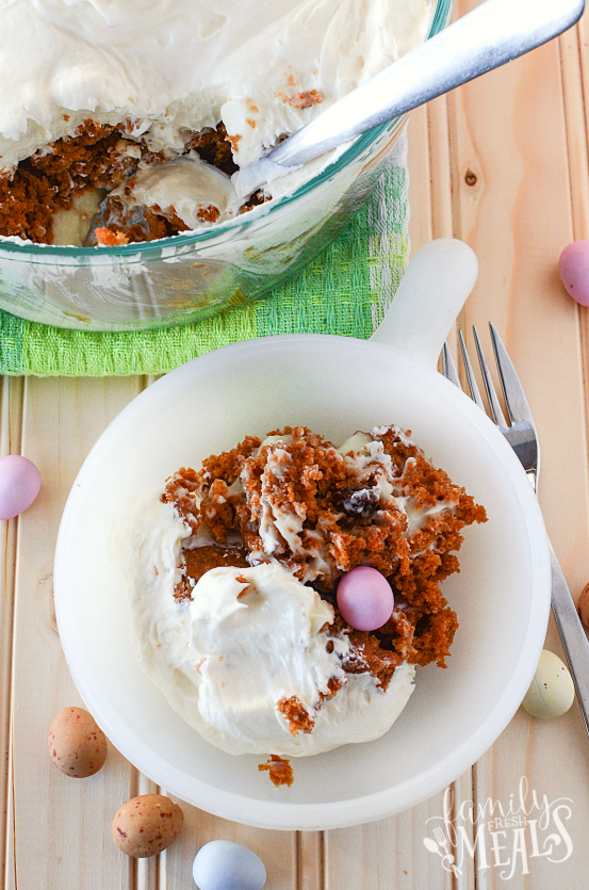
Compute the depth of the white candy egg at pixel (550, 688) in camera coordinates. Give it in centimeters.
Roughly 35.8 cm.
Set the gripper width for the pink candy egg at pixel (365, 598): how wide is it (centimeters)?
Something like 1.7 cm.
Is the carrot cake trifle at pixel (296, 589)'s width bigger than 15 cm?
no
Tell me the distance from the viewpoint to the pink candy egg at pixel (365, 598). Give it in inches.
It's 12.3 in away.
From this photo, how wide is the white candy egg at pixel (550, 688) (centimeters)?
Something like 1.4 cm.
